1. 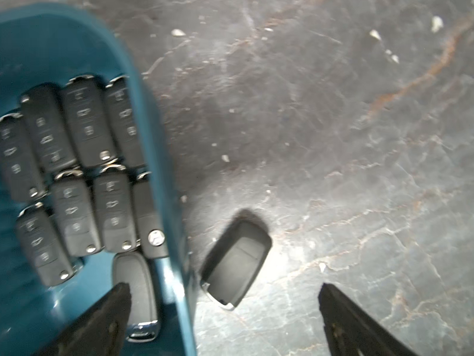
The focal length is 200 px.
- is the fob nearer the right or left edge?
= left
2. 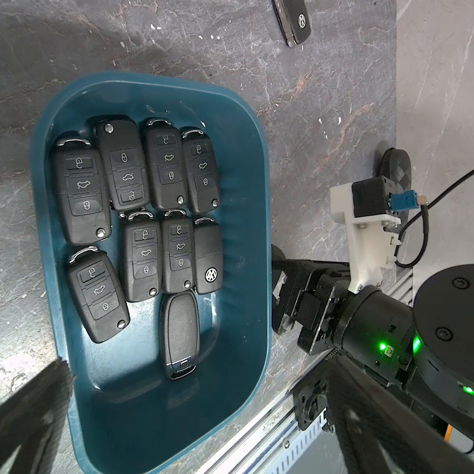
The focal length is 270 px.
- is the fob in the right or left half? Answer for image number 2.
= left
